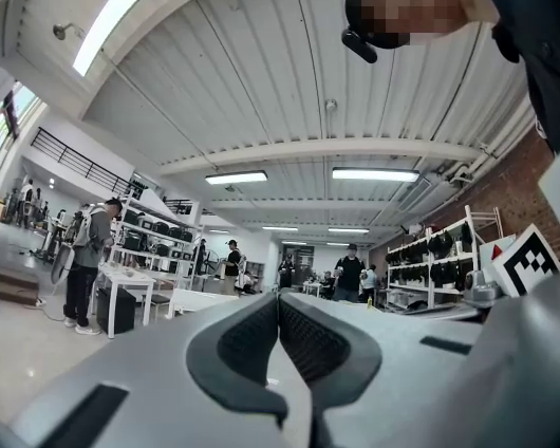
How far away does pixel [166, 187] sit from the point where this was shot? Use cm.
318
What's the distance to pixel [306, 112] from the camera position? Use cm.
160
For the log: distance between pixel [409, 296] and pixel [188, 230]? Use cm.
514
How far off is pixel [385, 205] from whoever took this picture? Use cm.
345
